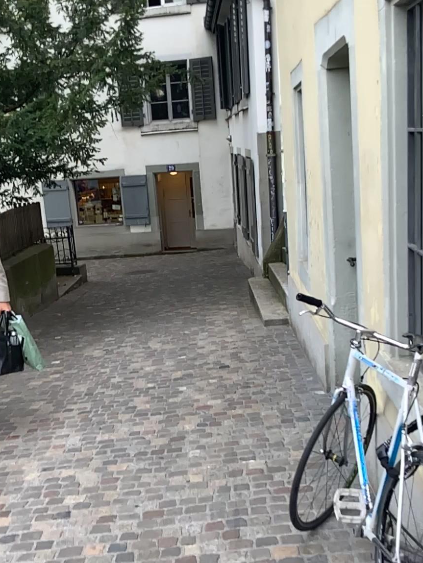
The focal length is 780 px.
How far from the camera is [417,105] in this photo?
9.08 feet

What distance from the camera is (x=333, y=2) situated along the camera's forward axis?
4.11 metres

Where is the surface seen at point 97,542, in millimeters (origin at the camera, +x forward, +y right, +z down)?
(3393, -505, 1162)

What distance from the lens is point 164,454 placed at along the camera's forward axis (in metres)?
4.48

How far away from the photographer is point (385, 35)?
3.04m

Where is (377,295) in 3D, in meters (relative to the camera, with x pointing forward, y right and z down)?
(3.38, 0.71, 0.07)

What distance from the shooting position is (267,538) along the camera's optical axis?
3.24 m

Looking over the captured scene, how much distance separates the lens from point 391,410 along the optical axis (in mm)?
3307

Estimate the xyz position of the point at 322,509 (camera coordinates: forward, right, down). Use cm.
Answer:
(344, 49, 102)

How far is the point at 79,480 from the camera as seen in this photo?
4.22m

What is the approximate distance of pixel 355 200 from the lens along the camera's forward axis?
3.72 metres

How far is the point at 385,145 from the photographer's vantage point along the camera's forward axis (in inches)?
125
